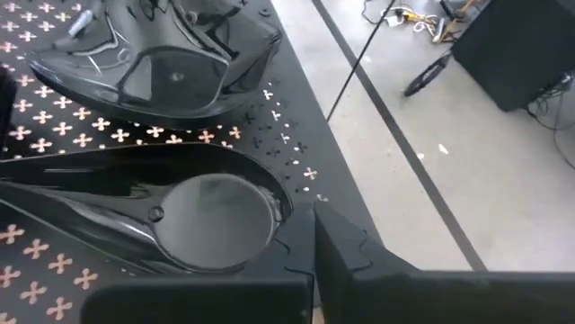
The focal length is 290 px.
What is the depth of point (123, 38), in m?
0.137
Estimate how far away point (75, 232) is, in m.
0.116
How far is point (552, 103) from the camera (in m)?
1.862
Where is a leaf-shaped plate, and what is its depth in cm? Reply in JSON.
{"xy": [171, 211], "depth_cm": 12.5}
